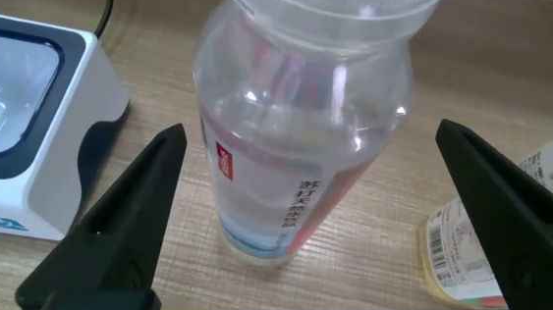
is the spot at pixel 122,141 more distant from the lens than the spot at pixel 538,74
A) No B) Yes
A

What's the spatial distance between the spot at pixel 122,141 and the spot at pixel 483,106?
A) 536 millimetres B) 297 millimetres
B

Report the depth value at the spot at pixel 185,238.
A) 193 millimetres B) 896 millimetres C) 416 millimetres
A

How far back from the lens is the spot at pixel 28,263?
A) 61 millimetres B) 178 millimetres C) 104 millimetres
B

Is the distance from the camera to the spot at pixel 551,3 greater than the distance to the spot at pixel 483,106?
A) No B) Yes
B

